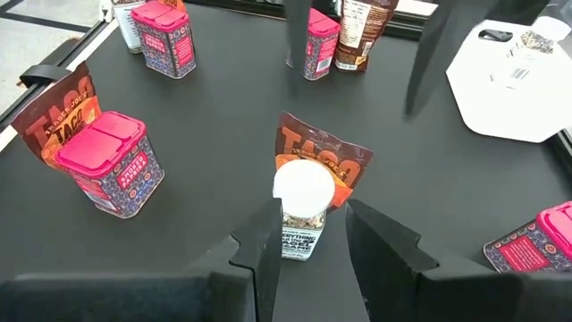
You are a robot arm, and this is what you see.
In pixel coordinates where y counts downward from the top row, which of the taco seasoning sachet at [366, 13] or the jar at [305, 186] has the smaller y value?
The taco seasoning sachet
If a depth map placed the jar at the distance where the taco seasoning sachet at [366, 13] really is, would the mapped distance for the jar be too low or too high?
Too high
